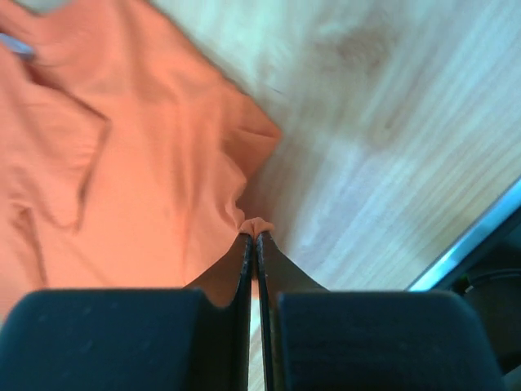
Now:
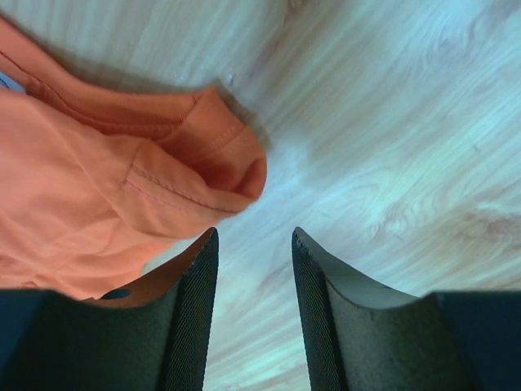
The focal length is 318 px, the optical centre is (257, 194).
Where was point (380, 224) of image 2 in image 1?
[257, 81]
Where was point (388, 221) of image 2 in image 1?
[262, 76]
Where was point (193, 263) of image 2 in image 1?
on the gripper
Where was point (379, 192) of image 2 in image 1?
[243, 49]
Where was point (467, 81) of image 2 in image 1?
out of view
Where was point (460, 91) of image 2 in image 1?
out of view
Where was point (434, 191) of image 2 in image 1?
[280, 31]
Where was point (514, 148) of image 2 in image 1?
out of view
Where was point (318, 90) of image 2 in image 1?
out of view
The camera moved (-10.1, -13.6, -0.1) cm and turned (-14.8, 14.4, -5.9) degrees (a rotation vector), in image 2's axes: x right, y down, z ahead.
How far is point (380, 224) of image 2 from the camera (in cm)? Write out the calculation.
Match in image 1: (257, 81)
Lens distortion: small
Corrected for the turn = (257, 81) rotated by (14.8, -14.4, 5.9) degrees = (188, -33)
Disparity in y = -33 − 224 = -257 px
Pixels from centre = -33 − 194 = -227 px
Depth = (focal length × move down − pixels from centre × move ahead) ÷ disparity = (318 × (-13.6) − (-227) × (-0.1)) ÷ (-257) = (-4324.8 − 22.7) ÷ (-257) = -4347.5 ÷ (-257) = 16.9 cm
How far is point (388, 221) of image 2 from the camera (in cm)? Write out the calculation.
Match in image 1: (262, 76)
Lens distortion: small
Corrected for the turn = (262, 76) rotated by (14.8, -14.4, 5.9) degrees = (194, -38)
Disparity in y = -38 − 221 = -259 px
Pixels from centre = -38 − 194 = -232 px
Depth = (focal length × move down − pixels from centre × move ahead) ÷ disparity = (318 × (-13.6) − (-232) × (-0.1)) ÷ (-259) = (-4324.8 − 23.2) ÷ (-259) = -4348 ÷ (-259) = 16.8 cm
